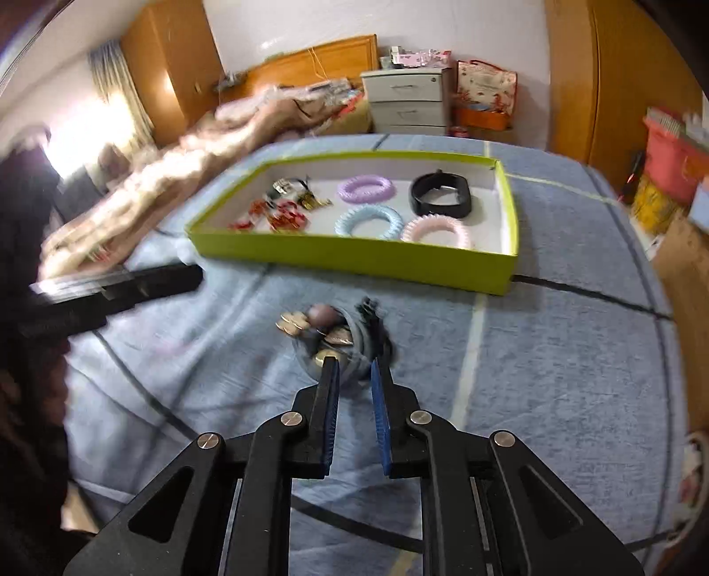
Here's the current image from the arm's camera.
Input: Is pixel column 566, row 183 nearer to the point the photo was taken from than pixel column 417, row 116?
Output: Yep.
Input: Point to the desk, then give the depth in cm.
Output: column 554, row 355, 12 centimeters
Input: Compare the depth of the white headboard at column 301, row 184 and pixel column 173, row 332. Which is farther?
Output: No white headboard visible.
